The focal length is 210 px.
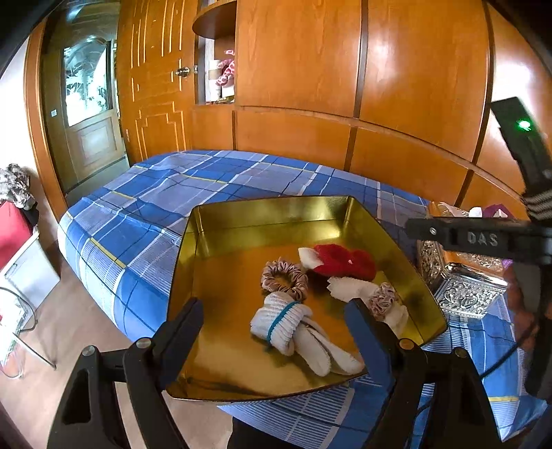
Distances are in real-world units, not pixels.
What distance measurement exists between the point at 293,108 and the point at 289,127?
6.4 centimetres

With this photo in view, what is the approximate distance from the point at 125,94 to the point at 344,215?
6.131 ft

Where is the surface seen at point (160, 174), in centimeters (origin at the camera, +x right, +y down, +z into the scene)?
(-33.2, -19.1, 53.3)

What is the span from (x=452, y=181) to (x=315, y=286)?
1.799ft

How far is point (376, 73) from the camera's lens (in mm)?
370

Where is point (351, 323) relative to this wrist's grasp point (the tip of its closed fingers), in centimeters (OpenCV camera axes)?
(4.0, 0.8, -3.2)

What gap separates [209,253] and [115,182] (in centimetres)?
51.3

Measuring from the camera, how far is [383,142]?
1.579 ft

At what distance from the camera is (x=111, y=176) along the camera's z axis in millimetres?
2269

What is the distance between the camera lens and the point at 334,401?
0.157 meters

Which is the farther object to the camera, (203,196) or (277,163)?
(277,163)

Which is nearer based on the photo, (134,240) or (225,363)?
(225,363)

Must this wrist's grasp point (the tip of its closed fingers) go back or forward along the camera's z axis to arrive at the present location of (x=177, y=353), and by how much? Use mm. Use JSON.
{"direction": "back", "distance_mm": 58}

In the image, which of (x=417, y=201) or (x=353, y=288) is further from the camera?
(x=417, y=201)

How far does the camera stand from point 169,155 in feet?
2.194

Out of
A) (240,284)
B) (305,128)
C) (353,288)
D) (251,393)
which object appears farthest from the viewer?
(305,128)

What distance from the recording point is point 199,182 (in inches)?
19.29

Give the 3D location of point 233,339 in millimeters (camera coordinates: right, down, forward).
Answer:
(-44, 107, 209)

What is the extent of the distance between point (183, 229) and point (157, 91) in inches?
52.58

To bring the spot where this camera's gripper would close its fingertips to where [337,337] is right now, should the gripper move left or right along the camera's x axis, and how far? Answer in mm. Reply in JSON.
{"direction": "right", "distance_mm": 69}

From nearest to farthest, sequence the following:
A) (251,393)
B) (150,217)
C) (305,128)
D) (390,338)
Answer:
(390,338) → (251,393) → (150,217) → (305,128)

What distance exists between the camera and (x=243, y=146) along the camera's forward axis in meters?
0.675

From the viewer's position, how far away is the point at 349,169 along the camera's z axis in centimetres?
57.4

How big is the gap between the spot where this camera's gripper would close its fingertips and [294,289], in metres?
0.103

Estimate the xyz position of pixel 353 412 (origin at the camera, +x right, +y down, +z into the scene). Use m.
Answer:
(0.077, 0.168, 0.145)

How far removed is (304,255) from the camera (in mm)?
270

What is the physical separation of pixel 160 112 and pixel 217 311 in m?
1.462
